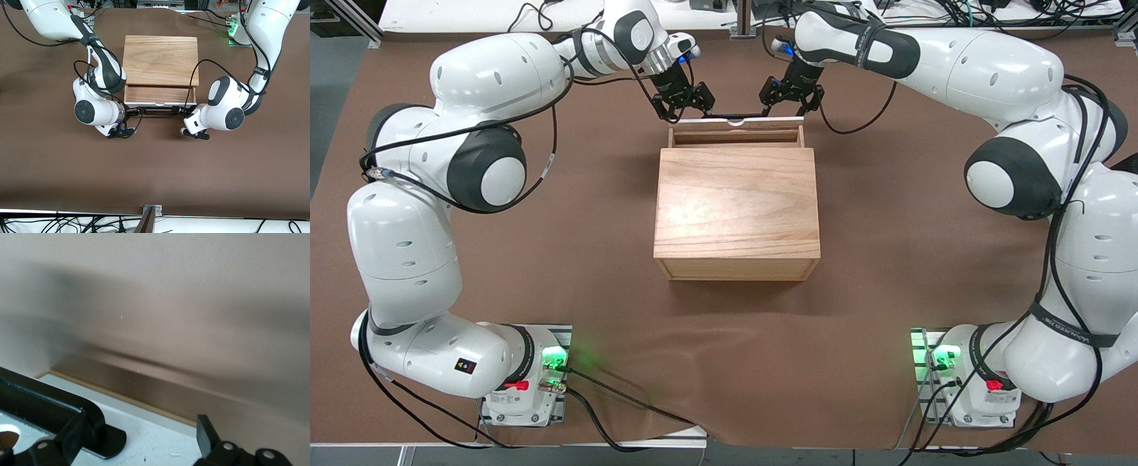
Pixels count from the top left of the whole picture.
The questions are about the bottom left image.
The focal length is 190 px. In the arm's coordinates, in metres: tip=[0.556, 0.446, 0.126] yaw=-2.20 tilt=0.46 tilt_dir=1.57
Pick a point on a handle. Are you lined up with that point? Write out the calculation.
Handle: at (43, 400)
Spot straight below the gripper: (179, 362)
Gap right in the image ≈ -0.129 m
Gap up in the image ≈ -0.018 m
Image right, in the arm's axes = (cos(yaw), sin(yaw)) = (cos(-2.20), sin(-2.20)) = (-0.589, -0.808)
Image up, in the arm's axes = (-sin(yaw), cos(yaw)) = (0.808, -0.589)
Move = gap right * image right + gap up * image up = -0.129 * (-0.589, -0.808) + (-0.018) * (0.808, -0.589) = (0.061, 0.115) m
Goal = tip + move = (0.556, 0.446) + (0.061, 0.115) = (0.617, 0.561) m
Distance to move = sqrt(0.061^2 + 0.115^2) = 0.130 m
Lined up (within 0.02 m)? 0.130 >= 0.02, so no
